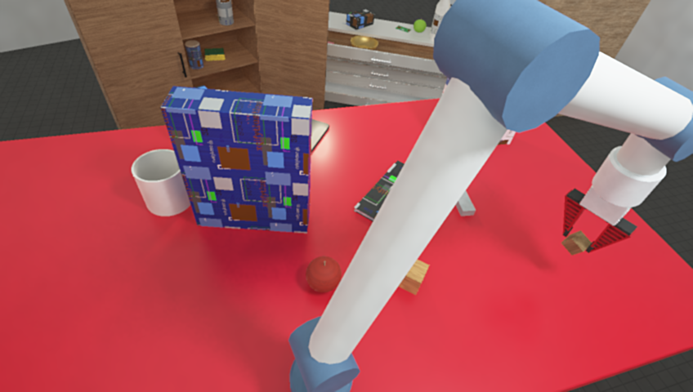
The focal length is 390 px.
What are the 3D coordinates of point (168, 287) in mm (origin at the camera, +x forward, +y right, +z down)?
(666, -302, 155)

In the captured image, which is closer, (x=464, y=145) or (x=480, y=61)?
(x=480, y=61)

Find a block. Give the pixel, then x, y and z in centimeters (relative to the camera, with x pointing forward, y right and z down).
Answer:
(414, 277), at (67.1, 11.7, 13.9)

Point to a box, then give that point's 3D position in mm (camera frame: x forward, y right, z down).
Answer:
(243, 157), at (625, -165, -62)

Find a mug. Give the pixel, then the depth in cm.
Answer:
(163, 191), 72.0 cm

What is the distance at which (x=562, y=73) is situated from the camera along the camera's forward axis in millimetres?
232

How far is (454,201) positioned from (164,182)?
57.4 centimetres

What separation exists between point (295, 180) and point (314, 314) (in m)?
0.226

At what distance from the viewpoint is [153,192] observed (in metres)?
0.718

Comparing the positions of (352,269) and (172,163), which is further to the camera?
(172,163)

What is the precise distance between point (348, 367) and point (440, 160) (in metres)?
0.304

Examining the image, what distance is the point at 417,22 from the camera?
89.86 inches

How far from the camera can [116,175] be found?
2.718 feet

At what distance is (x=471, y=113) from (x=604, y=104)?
131 mm

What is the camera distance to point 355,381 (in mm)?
587

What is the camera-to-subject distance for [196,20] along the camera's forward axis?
1866mm

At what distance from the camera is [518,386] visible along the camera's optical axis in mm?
602

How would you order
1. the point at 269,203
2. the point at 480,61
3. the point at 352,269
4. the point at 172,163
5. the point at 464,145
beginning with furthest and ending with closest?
1. the point at 172,163
2. the point at 269,203
3. the point at 352,269
4. the point at 464,145
5. the point at 480,61

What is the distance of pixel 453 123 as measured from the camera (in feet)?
0.883

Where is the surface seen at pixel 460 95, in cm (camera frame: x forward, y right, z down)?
(26.1, 7.6, -6.7)
